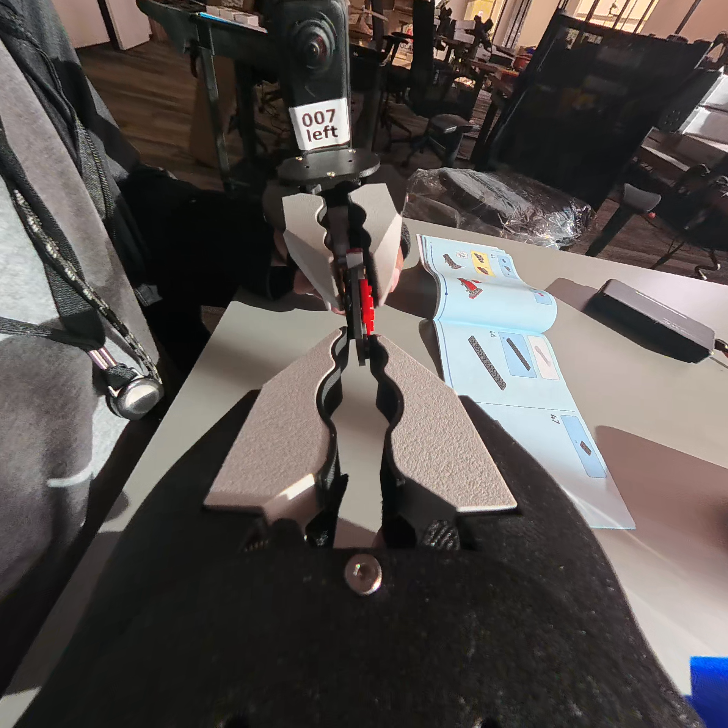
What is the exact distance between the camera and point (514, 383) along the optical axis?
0.29 m

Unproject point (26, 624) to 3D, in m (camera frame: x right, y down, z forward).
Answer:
(-0.165, 0.127, 0.149)

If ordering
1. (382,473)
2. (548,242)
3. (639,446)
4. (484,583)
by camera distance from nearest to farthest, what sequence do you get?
(484,583)
(382,473)
(639,446)
(548,242)

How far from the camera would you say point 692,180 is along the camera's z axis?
2.991 feet

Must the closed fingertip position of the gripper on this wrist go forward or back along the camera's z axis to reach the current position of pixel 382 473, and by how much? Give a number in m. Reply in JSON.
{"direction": "forward", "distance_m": 0.050}

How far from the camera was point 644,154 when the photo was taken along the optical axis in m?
1.08

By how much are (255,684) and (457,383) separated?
0.26 m

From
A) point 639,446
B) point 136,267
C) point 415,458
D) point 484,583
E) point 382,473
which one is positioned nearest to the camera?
point 484,583

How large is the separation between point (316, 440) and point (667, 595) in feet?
0.90

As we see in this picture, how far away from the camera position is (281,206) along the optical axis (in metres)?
0.19

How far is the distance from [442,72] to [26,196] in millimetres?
3958

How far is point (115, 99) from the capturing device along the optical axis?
2738 mm

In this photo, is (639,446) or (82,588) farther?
(639,446)

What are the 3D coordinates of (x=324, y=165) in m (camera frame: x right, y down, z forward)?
(-0.028, -0.139, 0.215)

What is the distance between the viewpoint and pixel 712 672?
0.477 feet

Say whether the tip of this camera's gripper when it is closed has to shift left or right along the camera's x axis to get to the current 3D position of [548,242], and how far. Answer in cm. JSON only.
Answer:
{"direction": "right", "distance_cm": 50.5}

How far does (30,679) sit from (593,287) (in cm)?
60.6

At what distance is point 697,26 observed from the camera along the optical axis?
303.1cm

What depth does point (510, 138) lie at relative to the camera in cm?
111.8

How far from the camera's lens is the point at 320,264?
0.513ft

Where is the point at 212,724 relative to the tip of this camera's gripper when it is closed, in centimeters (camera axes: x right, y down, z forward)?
(-1.7, 5.8, -11.6)

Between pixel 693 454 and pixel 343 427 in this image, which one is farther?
pixel 693 454

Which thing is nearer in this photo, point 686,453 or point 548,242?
point 686,453

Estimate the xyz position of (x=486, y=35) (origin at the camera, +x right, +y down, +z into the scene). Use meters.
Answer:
(1.136, -3.040, 2.830)

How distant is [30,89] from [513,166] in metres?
1.35

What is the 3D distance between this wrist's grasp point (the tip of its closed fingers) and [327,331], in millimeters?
149

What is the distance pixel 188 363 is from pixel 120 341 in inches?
3.16
